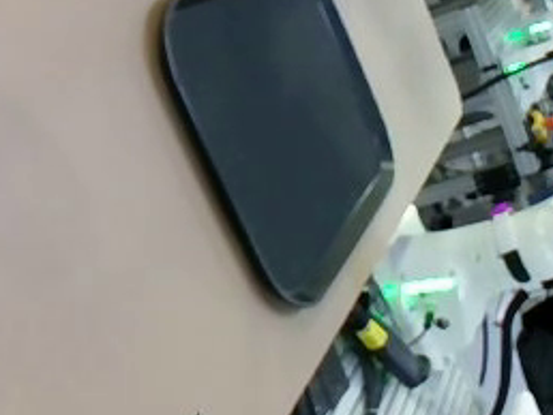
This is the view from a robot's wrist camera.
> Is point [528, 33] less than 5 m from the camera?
yes
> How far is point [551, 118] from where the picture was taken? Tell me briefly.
2.505 m or so.
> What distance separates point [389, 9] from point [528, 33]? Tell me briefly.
Around 1.909 m, point to point.
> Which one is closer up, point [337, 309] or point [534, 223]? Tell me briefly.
Point [337, 309] is closer to the camera.
